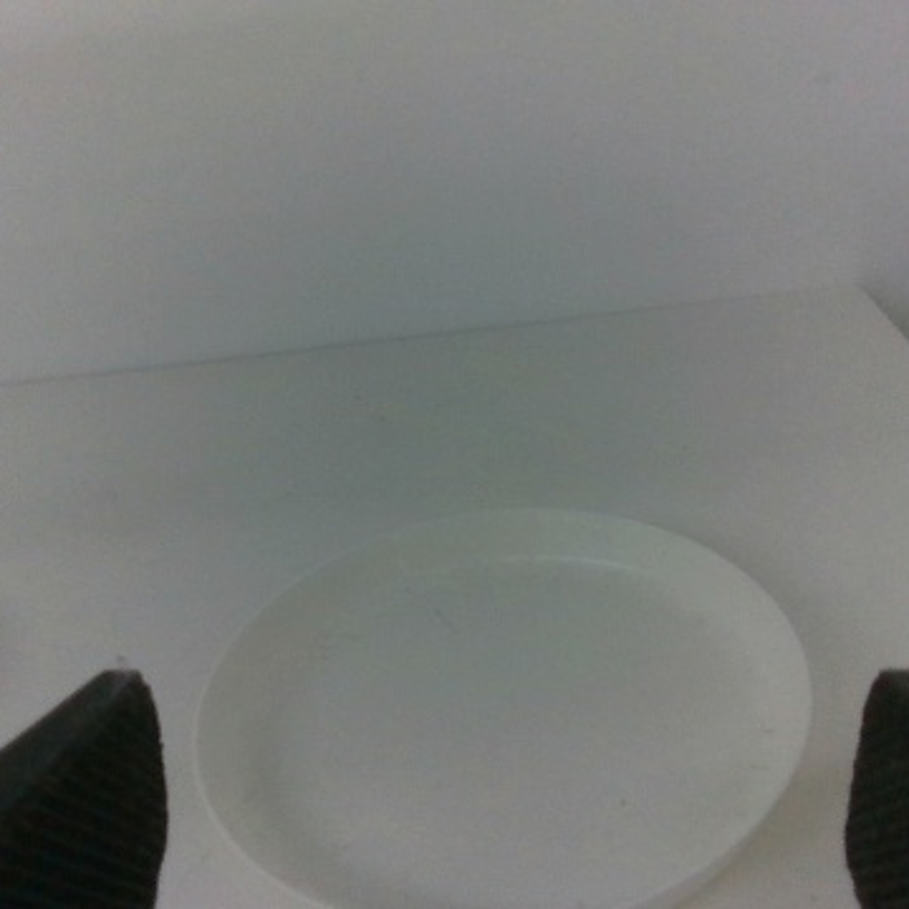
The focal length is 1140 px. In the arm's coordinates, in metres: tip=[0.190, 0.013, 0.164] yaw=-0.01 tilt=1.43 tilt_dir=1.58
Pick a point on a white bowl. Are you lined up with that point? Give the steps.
White bowl: at (503, 700)
Where the gripper would land if it went straight down: below the image
Gap right in the image ≈ -0.006 m
Gap up in the image ≈ 0.194 m
Image right, in the arm's axes = (cos(yaw), sin(yaw)) = (cos(-0.01), sin(-0.01)) = (1.000, -0.010)
Image up, in the arm's axes = (-sin(yaw), cos(yaw)) = (0.010, 1.000)
Move = gap right * image right + gap up * image up = -0.006 * (1.000, -0.010) + 0.194 * (0.010, 1.000) = (-0.004, 0.194) m
Target = tip + move = (0.190, 0.013) + (-0.004, 0.194) = (0.186, 0.207) m
Distance to move = sqrt((-0.004)^2 + 0.194^2) = 0.194 m
Lined up (within 0.02 m)? 0.194 >= 0.02, so no
